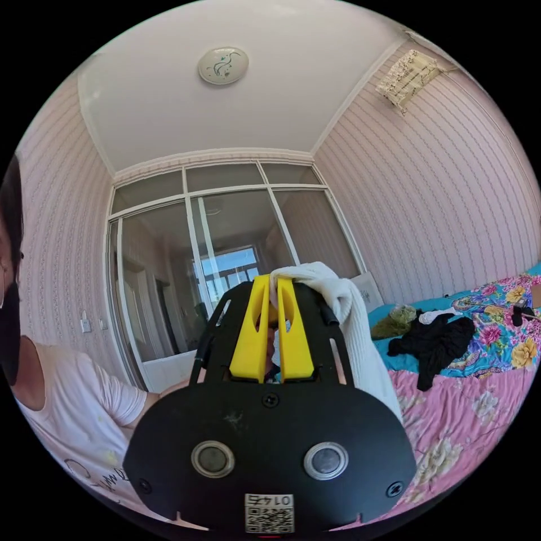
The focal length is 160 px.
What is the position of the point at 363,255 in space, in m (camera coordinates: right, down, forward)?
(1.449, -0.301, 2.172)

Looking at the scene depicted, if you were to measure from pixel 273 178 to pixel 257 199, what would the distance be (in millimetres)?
479

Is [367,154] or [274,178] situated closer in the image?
[367,154]

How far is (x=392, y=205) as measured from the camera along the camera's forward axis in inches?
59.27

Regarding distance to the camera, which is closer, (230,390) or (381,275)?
(230,390)

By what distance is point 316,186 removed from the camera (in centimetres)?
224.5

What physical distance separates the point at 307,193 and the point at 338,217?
0.636 metres

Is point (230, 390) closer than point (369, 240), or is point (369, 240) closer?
point (230, 390)

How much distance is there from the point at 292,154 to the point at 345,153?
88.7 centimetres

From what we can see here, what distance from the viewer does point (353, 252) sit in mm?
2264

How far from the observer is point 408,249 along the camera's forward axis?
58.12 inches

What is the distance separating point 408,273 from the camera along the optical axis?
5.097 ft

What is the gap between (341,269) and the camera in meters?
2.555

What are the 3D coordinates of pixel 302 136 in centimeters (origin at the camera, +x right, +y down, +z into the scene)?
(53.5, -217.1, 188.9)

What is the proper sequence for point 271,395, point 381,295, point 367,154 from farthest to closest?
1. point 381,295
2. point 367,154
3. point 271,395

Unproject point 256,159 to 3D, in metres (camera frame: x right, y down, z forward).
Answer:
(-0.185, -1.764, 2.047)

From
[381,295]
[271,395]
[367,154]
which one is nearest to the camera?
[271,395]

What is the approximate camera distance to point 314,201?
7.664ft

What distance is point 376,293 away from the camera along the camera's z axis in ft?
6.456

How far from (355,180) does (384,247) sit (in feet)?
3.401

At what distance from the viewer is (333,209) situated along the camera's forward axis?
233.0 centimetres

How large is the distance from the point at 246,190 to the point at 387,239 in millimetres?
2016

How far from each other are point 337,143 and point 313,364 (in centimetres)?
291.9
